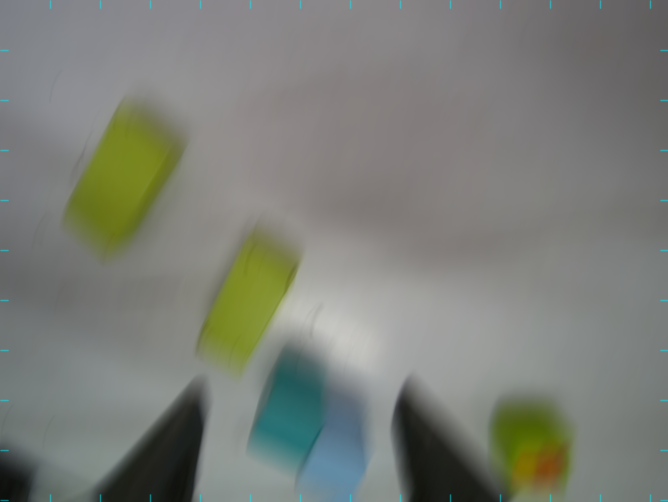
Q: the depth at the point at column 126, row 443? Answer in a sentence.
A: In camera coordinates, the point at column 126, row 443 has a depth of 19 cm.
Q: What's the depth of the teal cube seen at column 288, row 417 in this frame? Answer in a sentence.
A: The distance from the camera to the teal cube seen at column 288, row 417 is 14 cm.
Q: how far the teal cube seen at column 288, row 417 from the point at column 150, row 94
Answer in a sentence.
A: The distance of the teal cube seen at column 288, row 417 from the point at column 150, row 94 is about 16 cm.
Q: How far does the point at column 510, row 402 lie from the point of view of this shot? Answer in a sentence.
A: Along the camera's viewing axis, the point at column 510, row 402 is 18 cm out.
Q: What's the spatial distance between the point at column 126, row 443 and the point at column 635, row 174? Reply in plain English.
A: Straight-line distance, the point at column 126, row 443 to the point at column 635, row 174: 32 cm.
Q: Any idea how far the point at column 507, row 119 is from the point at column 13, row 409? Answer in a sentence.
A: Going straight from the point at column 507, row 119 to the point at column 13, row 409 covers 34 cm.
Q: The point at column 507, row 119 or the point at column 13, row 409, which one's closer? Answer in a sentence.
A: Looking at the point at column 13, row 409 and the point at column 507, row 119, what sits nearer the lens is the point at column 507, row 119.
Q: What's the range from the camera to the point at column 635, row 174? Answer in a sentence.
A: As far as I can tell, the point at column 635, row 174 is 15 cm from the camera.
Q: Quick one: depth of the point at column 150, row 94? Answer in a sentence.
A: Measured from the camera, the point at column 150, row 94 is 13 cm away.
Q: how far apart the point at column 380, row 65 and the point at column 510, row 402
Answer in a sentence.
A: The estimated distance from the point at column 510, row 402 to the point at column 380, row 65 is 18 cm.
